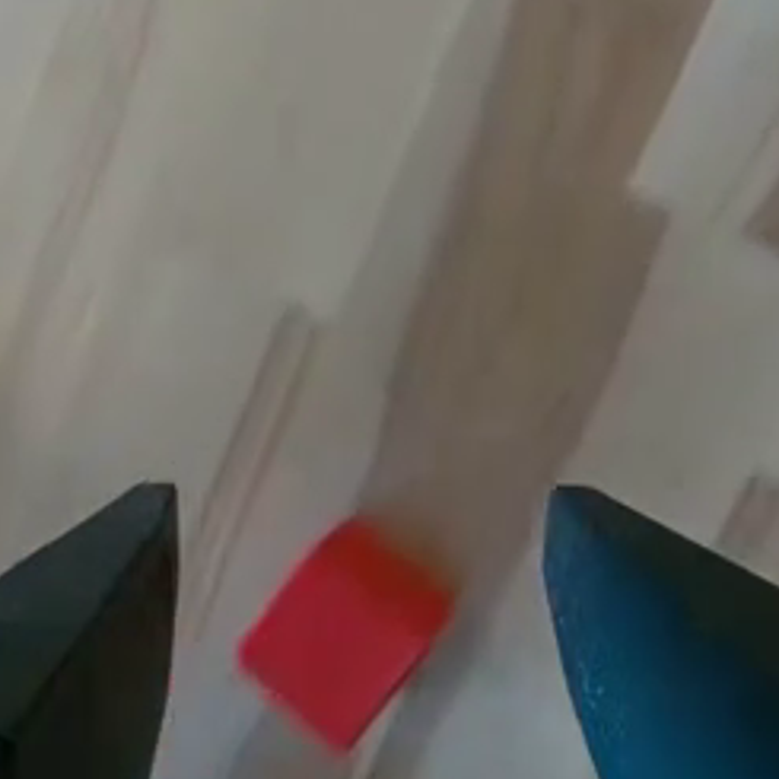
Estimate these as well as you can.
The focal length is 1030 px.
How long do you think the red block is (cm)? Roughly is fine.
4
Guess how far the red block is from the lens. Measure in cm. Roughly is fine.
20
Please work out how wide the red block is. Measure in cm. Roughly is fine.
3
